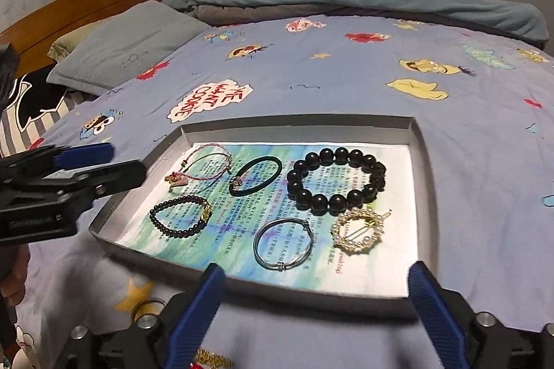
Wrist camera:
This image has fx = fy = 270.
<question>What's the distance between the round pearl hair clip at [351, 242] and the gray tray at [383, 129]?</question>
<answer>0.133 m.</answer>
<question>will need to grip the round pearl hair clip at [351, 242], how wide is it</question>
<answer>0.040 m.</answer>
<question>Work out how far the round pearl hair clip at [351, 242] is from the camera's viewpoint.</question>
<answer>0.193 m.</answer>
